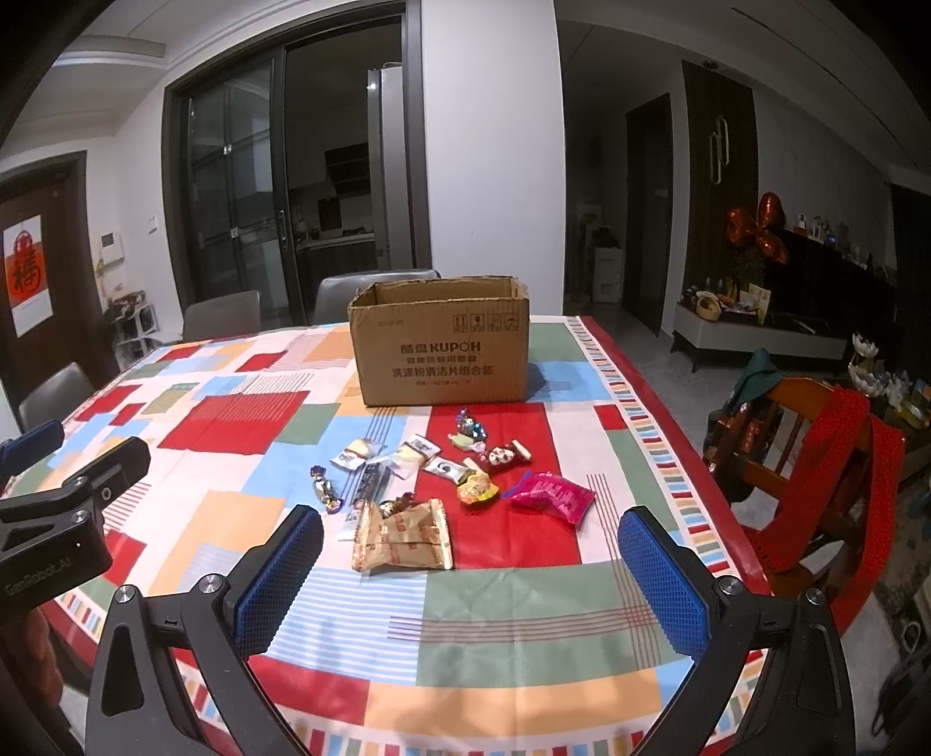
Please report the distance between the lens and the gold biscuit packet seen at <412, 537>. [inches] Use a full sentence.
Measured from the camera, the gold biscuit packet seen at <412, 537> is 11.1 in away.

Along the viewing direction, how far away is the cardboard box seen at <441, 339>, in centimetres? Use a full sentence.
From the lens, the cardboard box seen at <441, 339> is about 45.4 cm away.

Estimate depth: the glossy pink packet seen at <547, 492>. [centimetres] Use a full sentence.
The glossy pink packet seen at <547, 492> appears at a camera distance of 32.2 cm.

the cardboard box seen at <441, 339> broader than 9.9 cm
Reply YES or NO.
YES

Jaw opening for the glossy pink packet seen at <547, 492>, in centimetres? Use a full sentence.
A grasp on the glossy pink packet seen at <547, 492> requires a jaw opening of about 3.7 cm.

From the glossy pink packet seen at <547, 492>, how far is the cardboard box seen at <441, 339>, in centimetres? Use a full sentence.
A string stretched from the glossy pink packet seen at <547, 492> to the cardboard box seen at <441, 339> would measure 23.6 cm.

